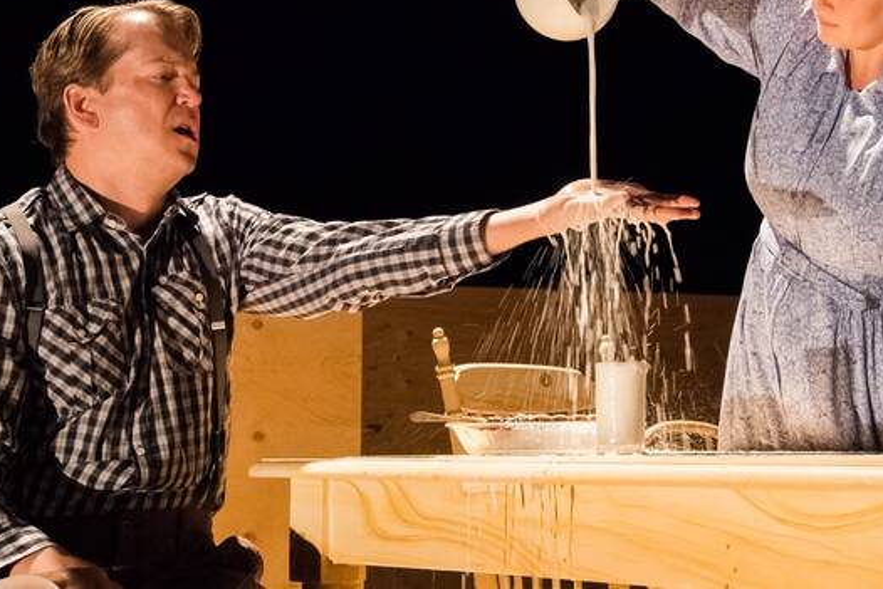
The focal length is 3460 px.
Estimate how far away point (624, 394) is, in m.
4.445
